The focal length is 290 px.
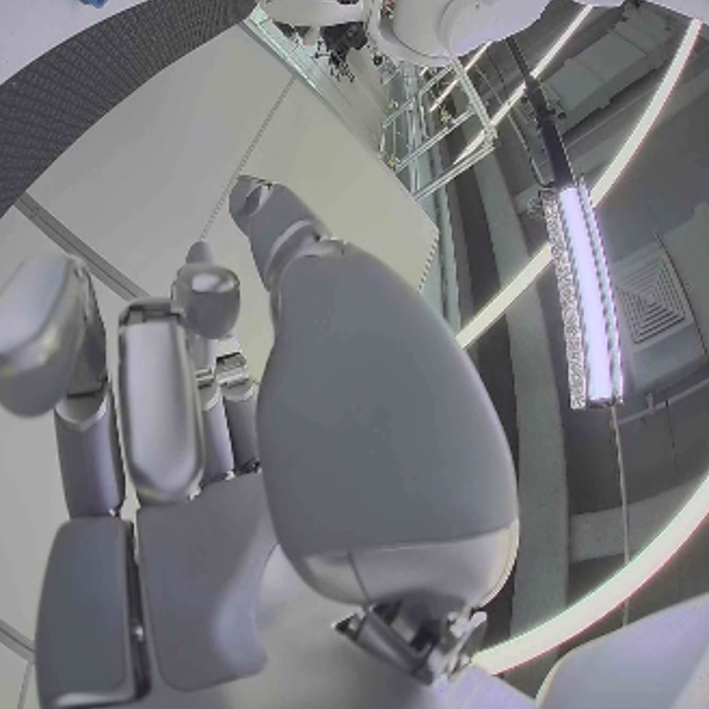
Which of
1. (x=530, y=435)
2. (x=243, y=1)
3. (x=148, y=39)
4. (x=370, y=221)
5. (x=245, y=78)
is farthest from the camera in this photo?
(x=530, y=435)

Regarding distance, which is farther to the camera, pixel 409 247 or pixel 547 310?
pixel 547 310

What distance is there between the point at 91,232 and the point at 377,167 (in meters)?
1.22

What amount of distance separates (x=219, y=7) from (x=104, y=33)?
0.28 meters

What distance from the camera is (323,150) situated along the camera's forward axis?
1.12 meters

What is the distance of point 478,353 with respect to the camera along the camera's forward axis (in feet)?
8.64

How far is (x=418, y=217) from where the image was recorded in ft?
4.45

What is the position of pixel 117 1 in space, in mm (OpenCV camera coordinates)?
(-179, -229, 106)

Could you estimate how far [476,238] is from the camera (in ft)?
9.01

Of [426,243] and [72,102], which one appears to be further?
[426,243]

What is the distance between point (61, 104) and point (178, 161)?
37.05 inches

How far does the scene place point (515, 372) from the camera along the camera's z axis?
2397mm

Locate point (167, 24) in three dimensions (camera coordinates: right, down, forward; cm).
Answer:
(-20.9, -31.8, 20.4)

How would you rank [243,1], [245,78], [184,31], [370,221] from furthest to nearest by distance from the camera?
[370,221] > [245,78] > [243,1] > [184,31]

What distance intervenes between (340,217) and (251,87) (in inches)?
23.62

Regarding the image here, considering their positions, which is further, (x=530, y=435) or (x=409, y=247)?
(x=530, y=435)

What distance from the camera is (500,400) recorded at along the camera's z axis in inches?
94.23

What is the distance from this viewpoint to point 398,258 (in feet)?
4.50

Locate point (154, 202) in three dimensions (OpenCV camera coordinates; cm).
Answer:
(-73.9, -44.9, 84.9)

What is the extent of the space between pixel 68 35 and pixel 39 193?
1.06 m

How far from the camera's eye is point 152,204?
2.774 feet

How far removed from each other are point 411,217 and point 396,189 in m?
0.14

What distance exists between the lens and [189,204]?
927 mm
